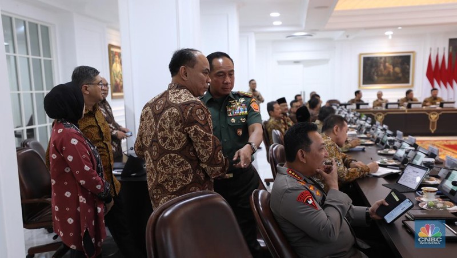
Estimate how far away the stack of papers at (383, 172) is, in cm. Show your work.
Edges: (370, 175), (401, 170)
Actual span ≈ 23.6 cm
Span in pixels = √((401 - 370)² + (175 - 170)²) = 31 px
Focal length ≈ 340 px
Distance from the camera = focal length · actual span / span in pixels = 340 · 23.6 / 31 = 258.8 cm
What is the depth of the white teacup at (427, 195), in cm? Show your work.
Edges: (421, 190), (437, 190)
Actual span ≈ 8.8 cm
Span in pixels = 437 - 421 = 16 px
Distance from the camera = focal length · actual span / span in pixels = 340 · 8.8 / 16 = 187.0 cm
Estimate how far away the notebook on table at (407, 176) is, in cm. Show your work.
Edges: (382, 185), (429, 169)
Actual span ≈ 31.6 cm
Span in pixels = √((429 - 382)² + (185 - 169)²) = 50 px
Distance from the camera = focal length · actual span / span in pixels = 340 · 31.6 / 50 = 214.9 cm
